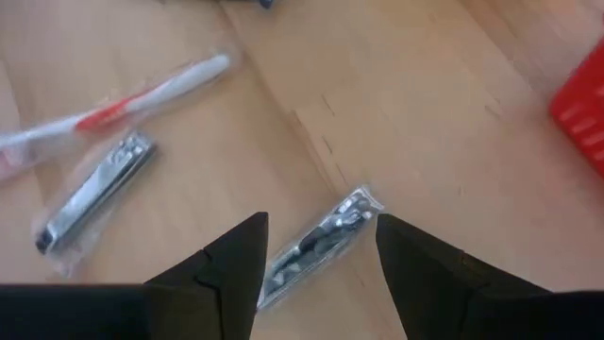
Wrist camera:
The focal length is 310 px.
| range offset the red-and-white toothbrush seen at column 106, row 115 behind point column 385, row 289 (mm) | 34 |
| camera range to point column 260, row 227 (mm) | 94 |
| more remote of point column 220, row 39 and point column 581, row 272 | point column 220, row 39 |
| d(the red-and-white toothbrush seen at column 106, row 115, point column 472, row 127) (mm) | 192 |
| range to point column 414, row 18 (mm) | 165 |
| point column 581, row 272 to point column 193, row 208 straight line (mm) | 176 |
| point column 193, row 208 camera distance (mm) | 155 |
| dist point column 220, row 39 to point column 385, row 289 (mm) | 160 |
